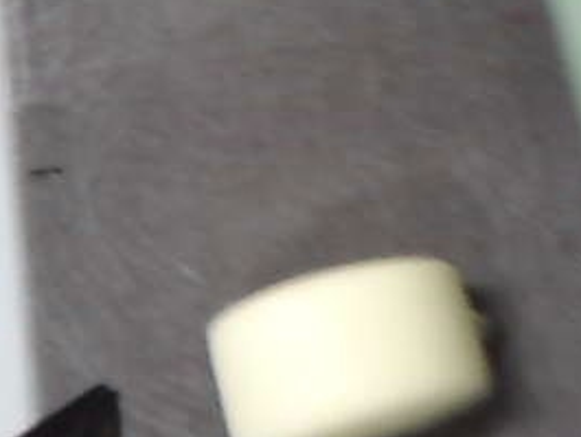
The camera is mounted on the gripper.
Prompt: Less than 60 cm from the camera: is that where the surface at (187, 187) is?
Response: yes

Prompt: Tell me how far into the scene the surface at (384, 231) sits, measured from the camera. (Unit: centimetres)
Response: 26.6 cm from the camera.

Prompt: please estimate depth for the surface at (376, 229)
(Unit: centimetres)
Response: Close to 26.7 cm.

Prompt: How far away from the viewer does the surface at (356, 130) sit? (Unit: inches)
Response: About 10.8 in.

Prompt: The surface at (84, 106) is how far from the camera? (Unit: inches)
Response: I'd estimate 11.2 in.

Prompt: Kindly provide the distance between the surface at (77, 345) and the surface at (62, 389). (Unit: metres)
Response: roughly 0.012 m

